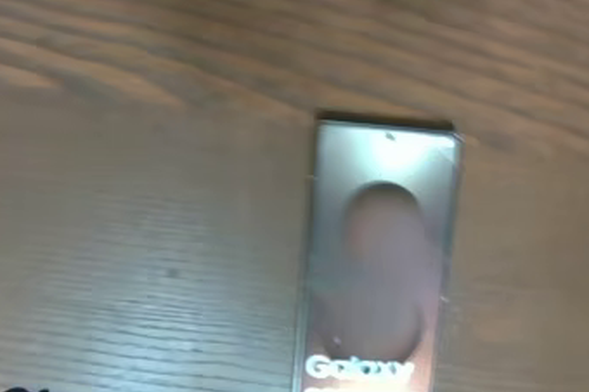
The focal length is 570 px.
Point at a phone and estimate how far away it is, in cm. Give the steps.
Pixel: (385, 188)
Endpoints: (304, 266), (444, 280)
Apparent size = sqrt((444 - 304)**2 + (280 - 266)**2) = 141 px
Actual size ~ 7.9 cm
Depth = focal length * actual size / apparent size = 570 * 7.9 / 141 = 31.9 cm
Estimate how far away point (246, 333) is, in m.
0.304
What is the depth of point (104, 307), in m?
0.291
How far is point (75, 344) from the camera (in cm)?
29.1
